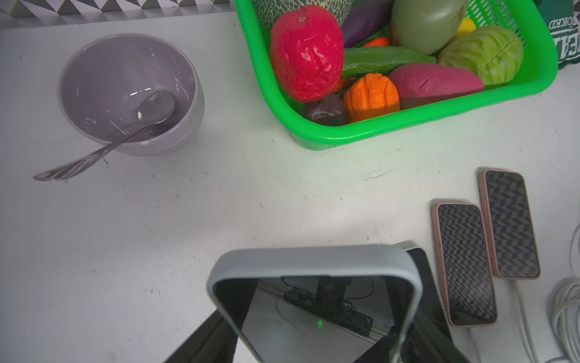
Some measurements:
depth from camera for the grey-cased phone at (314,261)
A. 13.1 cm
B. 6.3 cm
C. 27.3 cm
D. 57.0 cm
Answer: B. 6.3 cm
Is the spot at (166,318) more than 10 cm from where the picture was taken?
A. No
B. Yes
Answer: B. Yes
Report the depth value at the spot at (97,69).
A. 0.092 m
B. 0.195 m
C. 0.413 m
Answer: B. 0.195 m
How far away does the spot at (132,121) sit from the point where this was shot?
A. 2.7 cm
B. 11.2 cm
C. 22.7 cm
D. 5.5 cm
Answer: C. 22.7 cm
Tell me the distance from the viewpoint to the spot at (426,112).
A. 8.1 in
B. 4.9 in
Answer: A. 8.1 in
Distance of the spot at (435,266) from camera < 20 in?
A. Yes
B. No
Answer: A. Yes
